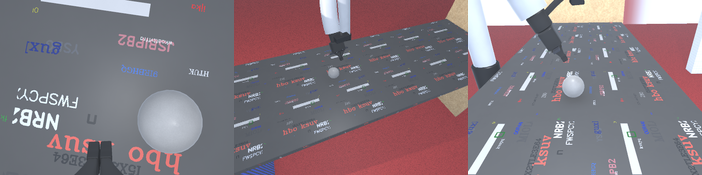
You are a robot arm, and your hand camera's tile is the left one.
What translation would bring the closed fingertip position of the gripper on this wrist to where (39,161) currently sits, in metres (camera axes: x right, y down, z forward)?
(-0.071, 0.036, 0.079)

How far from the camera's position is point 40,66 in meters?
0.22

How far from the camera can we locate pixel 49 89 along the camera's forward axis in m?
0.22

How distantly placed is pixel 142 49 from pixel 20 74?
13.4cm

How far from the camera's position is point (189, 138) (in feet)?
0.53

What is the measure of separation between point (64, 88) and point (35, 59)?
0.04m

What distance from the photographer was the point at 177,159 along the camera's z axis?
21.1 cm

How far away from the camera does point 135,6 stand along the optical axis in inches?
8.71

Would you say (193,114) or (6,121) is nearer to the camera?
(193,114)

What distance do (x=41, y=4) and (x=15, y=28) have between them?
0.127 feet

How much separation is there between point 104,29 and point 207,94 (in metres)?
0.13

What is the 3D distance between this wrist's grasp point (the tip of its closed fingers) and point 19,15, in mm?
177

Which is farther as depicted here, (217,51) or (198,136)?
(217,51)

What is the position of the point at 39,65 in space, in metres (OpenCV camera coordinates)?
(-0.083, -0.024, 0.219)

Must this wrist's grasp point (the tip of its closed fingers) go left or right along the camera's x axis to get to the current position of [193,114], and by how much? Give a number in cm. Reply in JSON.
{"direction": "right", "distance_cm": 7.2}

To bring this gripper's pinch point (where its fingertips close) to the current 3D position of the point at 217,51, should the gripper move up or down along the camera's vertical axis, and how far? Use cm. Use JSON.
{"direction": "up", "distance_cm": 7.9}

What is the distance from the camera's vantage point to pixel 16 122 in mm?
216

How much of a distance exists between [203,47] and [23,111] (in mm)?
203

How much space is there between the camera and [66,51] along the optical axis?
8.65 inches

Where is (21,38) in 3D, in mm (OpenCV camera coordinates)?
(-104, -54, 221)

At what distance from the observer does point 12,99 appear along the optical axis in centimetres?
21.8

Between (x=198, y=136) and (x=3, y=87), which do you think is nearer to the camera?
(x=198, y=136)

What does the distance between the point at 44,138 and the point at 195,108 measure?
0.15 metres

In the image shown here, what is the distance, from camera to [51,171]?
0.21m

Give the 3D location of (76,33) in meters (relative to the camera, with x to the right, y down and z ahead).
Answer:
(-0.044, -0.059, 0.221)
